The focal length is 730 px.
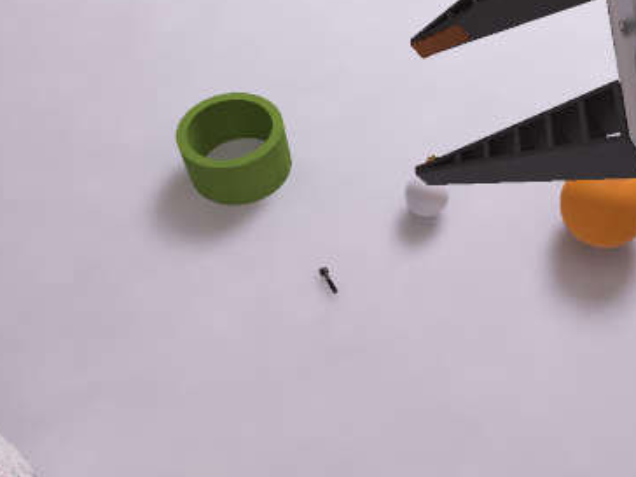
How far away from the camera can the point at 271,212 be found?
2.197 ft

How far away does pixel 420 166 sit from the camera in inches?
10.23

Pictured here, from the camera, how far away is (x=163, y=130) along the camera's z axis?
0.752m

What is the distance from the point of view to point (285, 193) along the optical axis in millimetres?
682

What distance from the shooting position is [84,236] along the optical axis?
67.8 centimetres

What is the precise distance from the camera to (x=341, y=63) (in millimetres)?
786

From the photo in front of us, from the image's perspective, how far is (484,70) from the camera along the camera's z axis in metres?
0.755

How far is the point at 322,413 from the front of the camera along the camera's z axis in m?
0.541

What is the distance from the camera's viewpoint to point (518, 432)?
1.673ft
